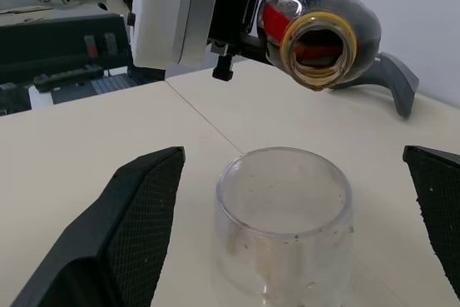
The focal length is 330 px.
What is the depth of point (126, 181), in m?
0.07
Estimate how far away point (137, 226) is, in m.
0.07
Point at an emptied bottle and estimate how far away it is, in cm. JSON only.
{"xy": [304, 34], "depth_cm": 11.9}
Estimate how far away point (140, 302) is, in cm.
7.0
